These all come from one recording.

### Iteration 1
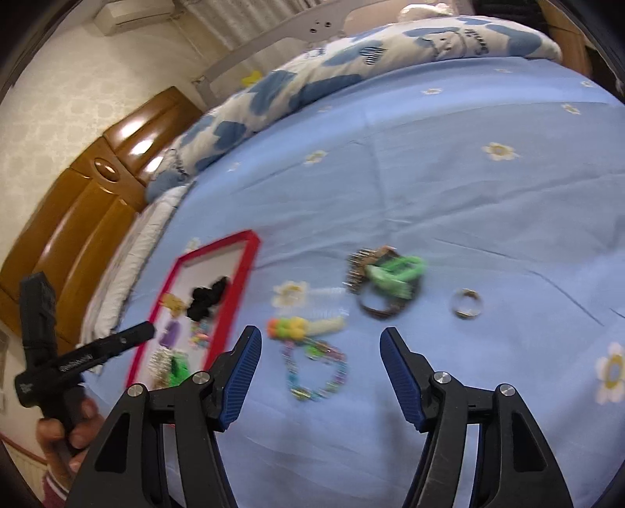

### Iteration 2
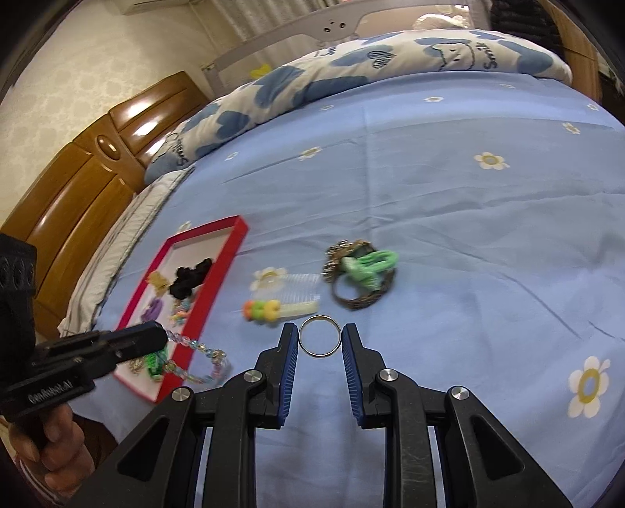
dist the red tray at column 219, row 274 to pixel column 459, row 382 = 29.0 cm
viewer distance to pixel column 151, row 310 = 32.2 cm
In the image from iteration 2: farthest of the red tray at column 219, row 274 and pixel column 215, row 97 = pixel column 215, row 97
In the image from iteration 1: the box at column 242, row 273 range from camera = 31.0 cm
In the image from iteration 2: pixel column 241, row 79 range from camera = 128.4 cm
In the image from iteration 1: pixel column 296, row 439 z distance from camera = 16.0 cm
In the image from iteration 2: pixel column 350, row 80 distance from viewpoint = 61.6 cm
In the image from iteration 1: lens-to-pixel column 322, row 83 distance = 63.0 cm
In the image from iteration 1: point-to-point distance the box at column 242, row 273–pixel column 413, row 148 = 31.2 cm
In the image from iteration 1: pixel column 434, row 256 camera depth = 20.8 cm
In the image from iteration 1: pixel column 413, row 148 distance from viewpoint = 31.5 cm
